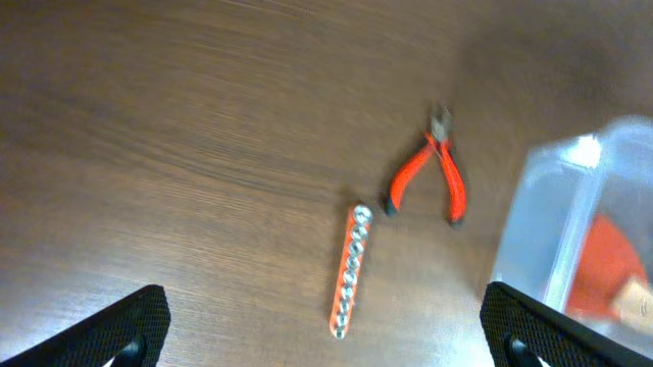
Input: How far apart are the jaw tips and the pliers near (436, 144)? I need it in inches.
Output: approx 9.7 inches
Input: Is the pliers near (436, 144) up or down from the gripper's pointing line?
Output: Move down.
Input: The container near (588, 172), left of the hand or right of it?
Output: I'd say right.
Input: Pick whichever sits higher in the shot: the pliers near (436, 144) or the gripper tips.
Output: In the shot, the pliers near (436, 144) appears higher than the gripper tips.
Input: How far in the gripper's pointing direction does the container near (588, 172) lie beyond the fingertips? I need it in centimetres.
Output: 13.1 centimetres in the pointing direction.
